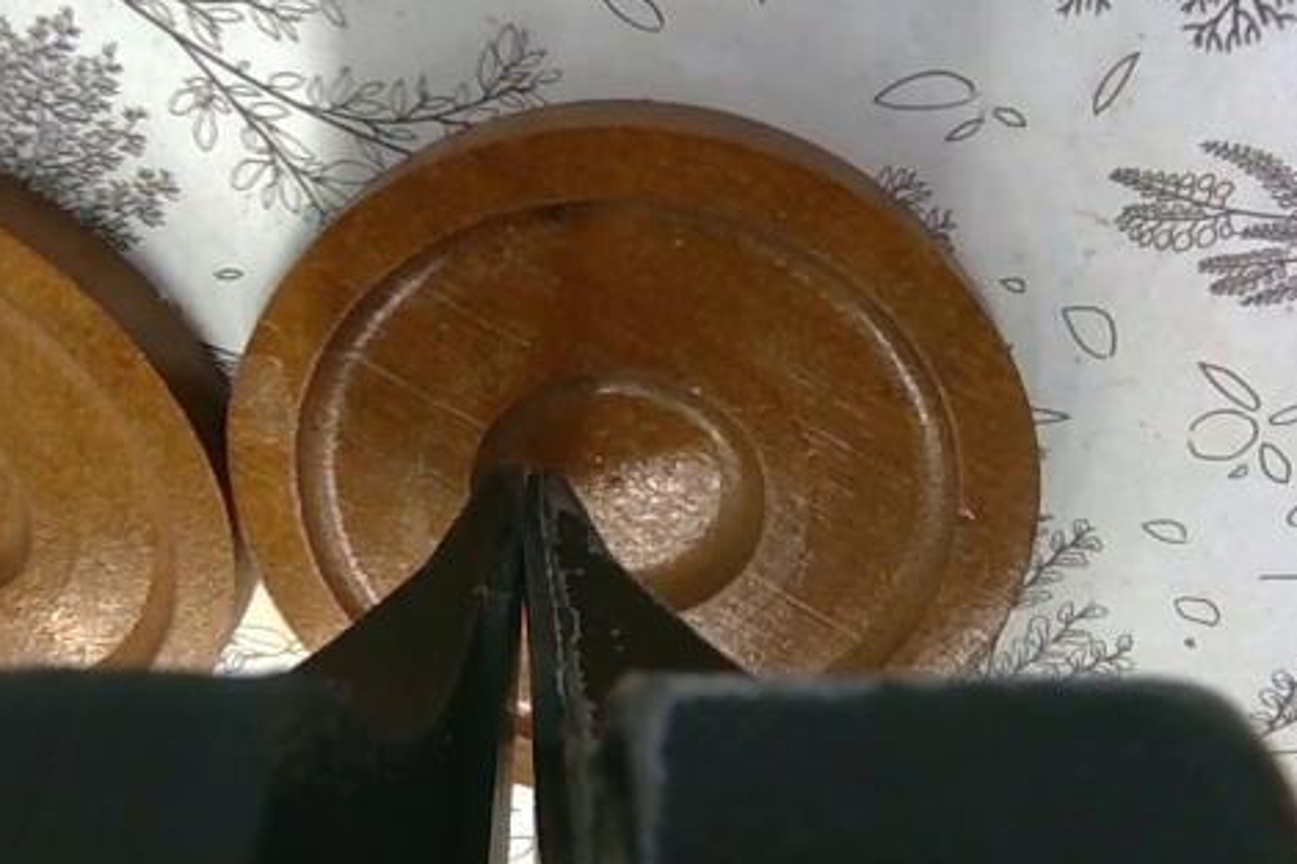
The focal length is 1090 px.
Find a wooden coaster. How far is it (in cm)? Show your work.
Location: (660, 302)
Endpoints: (244, 360), (1027, 405)
Size in the image = √((1027 - 244)² + (405 - 360)²) = 784 px
Real size ≈ 10.1 cm
Depth = focal length × real size / size in the image = 1090 × 10.1 / 784 = 14.0 cm
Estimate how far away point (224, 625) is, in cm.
16.6
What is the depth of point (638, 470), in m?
0.148
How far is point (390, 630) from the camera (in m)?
0.088
